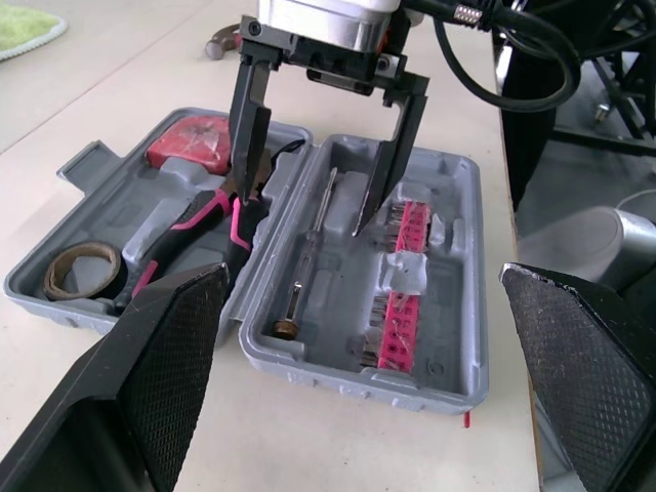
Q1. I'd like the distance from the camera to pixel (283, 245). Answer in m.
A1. That's 0.234 m.

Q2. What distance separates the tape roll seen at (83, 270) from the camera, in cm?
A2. That's 22.8 cm.

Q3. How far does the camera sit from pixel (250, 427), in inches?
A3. Around 7.2 in.

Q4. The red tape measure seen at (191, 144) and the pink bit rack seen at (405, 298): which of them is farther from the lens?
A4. The red tape measure is further away.

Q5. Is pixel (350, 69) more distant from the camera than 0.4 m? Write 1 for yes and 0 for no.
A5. 0

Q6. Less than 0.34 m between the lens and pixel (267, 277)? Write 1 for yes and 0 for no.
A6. 1

